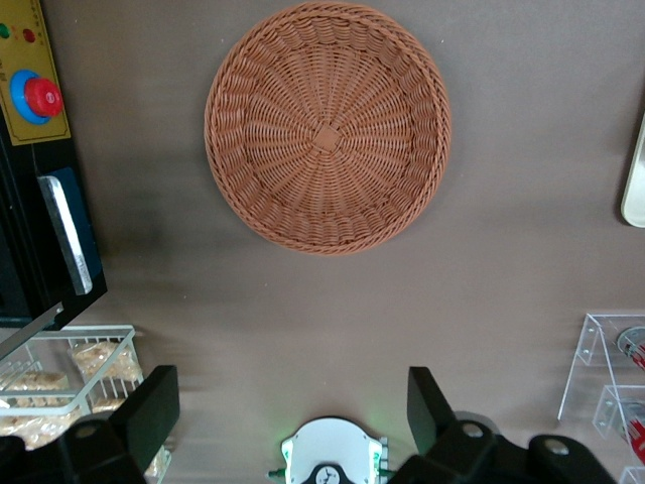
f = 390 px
Q1. The red button at x=43, y=98 — how wide is it in reality?
A1. Side to side, the width of the red button at x=43, y=98 is about 4.0cm.

Q2. Judging from the image, how far is the basket at x=329, y=125 from the red button at x=43, y=98?
A2. The Euclidean distance from the basket at x=329, y=125 to the red button at x=43, y=98 measures 33.0cm.

Q3. distance from camera to the basket at x=329, y=125?
A3. Along the camera's viewing axis, the basket at x=329, y=125 is 49.9cm out.

